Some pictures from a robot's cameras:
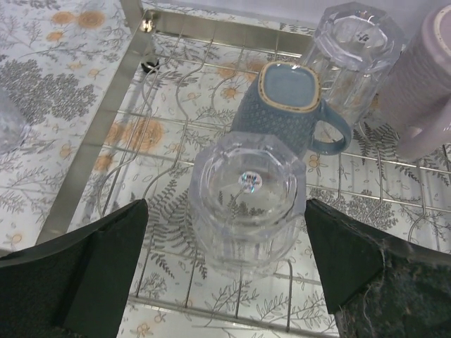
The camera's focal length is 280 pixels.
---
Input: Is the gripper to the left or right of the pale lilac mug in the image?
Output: Left
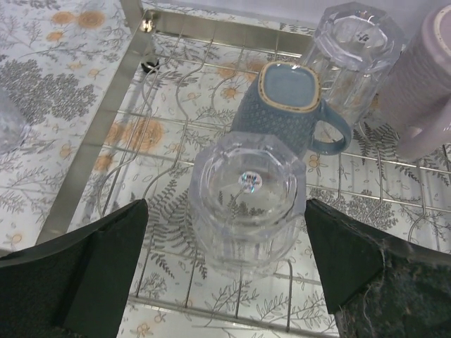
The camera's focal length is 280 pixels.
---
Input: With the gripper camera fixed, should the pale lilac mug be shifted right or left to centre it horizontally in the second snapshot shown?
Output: Left
